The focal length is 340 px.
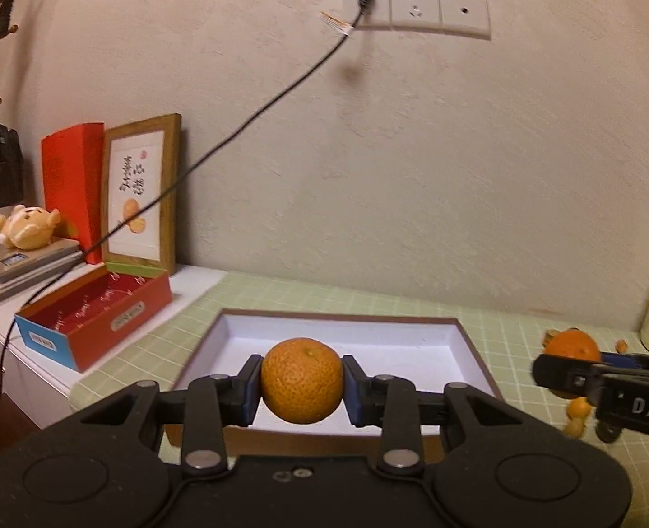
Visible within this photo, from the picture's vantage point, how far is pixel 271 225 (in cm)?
65.7

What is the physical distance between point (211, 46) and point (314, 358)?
2.291 feet

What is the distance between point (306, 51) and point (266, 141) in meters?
0.19

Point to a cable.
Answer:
[244, 126]

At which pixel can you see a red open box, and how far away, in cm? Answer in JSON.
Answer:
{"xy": [99, 320], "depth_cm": 38.0}

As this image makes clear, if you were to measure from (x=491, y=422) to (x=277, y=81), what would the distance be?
634 mm

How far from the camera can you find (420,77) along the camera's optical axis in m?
0.50

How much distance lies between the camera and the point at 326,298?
0.58 m

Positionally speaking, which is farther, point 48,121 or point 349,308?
point 48,121

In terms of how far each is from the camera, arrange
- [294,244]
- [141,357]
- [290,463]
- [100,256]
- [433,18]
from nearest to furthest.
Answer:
[290,463] < [141,357] < [433,18] < [294,244] < [100,256]

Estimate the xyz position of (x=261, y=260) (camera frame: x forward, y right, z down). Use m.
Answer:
(0.687, -0.129, -0.008)

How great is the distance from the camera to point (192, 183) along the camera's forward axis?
0.68 meters

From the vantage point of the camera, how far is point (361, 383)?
108mm

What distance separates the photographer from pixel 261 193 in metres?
0.64

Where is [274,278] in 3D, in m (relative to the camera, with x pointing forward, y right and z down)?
(0.652, -0.098, 0.028)

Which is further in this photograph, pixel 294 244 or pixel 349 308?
pixel 294 244

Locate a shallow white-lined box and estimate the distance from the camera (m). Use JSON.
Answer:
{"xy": [461, 338], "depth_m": 0.410}

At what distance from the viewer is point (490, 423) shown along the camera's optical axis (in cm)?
7.8

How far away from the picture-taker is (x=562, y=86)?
0.42m

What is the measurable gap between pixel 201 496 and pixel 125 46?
0.96 meters
